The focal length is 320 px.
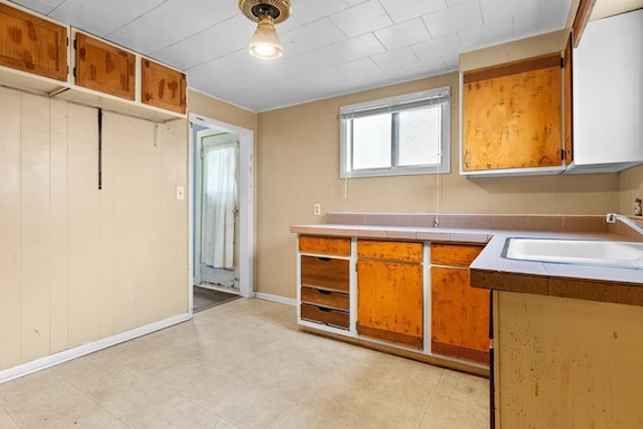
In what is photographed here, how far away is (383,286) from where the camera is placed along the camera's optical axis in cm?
247

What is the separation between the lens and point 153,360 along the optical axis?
2.27 meters

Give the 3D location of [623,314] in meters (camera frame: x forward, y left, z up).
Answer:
(0.80, -0.72, -0.24)

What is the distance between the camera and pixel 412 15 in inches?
81.4

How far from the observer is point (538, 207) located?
2.52 m

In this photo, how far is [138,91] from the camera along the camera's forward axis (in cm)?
248

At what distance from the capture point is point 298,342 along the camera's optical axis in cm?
266

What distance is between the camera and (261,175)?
404cm

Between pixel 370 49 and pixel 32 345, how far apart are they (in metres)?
3.19

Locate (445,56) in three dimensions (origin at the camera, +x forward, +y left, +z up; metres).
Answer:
(2.61, -0.96, 1.24)

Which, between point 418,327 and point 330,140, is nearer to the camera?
point 418,327

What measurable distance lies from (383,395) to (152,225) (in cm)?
236

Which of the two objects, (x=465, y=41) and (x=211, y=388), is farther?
(x=465, y=41)

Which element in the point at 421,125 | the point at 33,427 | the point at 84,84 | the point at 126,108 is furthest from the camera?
the point at 421,125

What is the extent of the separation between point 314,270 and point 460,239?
3.97 ft

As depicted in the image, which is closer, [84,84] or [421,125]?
[84,84]

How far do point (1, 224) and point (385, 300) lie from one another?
8.61 feet

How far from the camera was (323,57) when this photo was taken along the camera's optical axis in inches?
103

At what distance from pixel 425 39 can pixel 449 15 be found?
0.29m

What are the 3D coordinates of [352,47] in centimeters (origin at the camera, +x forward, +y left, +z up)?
(245, -23, 124)

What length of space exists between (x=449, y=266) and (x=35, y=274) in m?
2.83

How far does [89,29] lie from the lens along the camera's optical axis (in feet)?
7.15

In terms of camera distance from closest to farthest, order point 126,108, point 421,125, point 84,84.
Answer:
point 84,84, point 126,108, point 421,125
